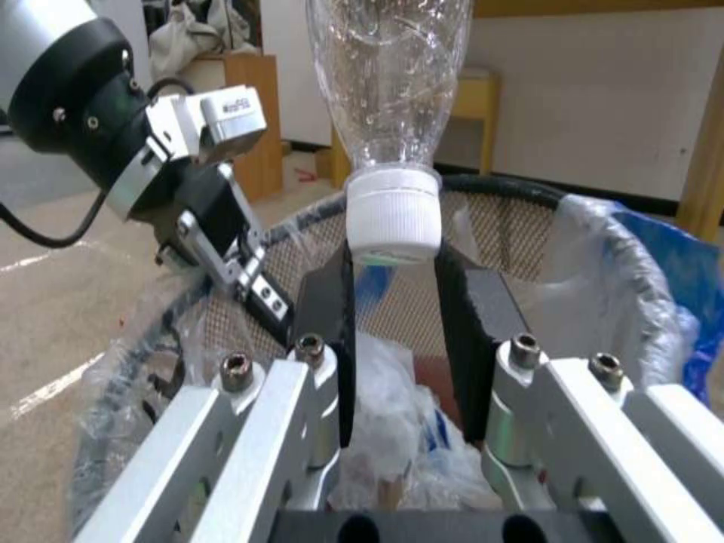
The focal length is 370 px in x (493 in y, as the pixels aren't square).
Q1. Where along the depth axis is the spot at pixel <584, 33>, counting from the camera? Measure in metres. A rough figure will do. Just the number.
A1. 1.44

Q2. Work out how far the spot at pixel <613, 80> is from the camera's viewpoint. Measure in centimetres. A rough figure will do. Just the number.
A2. 143

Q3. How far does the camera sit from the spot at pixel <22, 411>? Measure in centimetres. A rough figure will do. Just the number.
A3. 62

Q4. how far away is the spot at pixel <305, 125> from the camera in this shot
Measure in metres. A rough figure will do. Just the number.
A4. 2.35

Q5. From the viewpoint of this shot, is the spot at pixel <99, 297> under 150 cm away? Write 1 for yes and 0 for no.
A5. 1

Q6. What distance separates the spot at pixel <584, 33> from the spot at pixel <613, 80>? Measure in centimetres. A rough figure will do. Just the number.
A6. 18

